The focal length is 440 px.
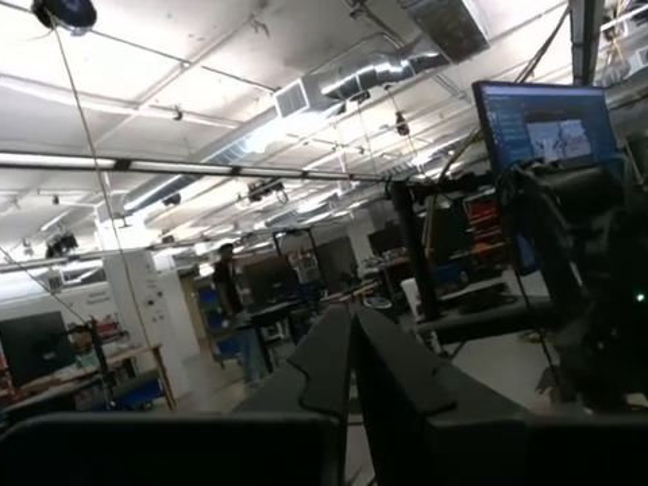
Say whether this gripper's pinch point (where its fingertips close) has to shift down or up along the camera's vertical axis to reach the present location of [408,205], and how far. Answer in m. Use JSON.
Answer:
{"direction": "up", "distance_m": 0.123}

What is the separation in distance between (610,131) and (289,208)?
14.334 ft

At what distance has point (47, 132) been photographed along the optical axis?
348.4 centimetres

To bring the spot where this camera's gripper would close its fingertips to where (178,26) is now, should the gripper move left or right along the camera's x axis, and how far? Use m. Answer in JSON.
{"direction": "left", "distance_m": 1.002}

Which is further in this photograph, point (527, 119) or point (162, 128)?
point (162, 128)

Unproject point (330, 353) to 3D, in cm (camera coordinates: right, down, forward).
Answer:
(0.1, 2.0, 7.7)

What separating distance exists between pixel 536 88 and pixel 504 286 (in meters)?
0.523

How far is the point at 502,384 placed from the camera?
125.86 inches

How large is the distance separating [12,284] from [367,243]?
4169 millimetres

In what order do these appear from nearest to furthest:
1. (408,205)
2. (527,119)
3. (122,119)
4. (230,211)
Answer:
(527,119)
(408,205)
(122,119)
(230,211)

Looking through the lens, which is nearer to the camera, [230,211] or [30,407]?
[30,407]

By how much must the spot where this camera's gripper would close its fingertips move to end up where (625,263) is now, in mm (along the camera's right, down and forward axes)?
(265, -1, 290)

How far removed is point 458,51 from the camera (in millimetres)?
3777

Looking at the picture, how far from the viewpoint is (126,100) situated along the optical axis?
3522 mm

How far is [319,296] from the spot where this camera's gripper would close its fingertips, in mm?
5051

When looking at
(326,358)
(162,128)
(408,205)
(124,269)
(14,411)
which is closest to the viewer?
(326,358)

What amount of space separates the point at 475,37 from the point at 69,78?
313.8 cm

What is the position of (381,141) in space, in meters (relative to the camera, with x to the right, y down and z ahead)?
(0.728, -1.306, 5.646)

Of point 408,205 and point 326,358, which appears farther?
point 408,205

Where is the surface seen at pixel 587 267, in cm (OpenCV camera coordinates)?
(25.3, 2.4, 42.4)

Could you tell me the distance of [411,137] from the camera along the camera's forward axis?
18.493ft

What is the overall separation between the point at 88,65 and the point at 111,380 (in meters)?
2.268

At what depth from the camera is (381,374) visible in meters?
0.077

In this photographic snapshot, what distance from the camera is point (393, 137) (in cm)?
563.9

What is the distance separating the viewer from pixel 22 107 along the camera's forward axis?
3.089 m

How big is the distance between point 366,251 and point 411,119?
1.804 meters

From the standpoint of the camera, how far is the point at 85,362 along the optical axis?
10.923ft
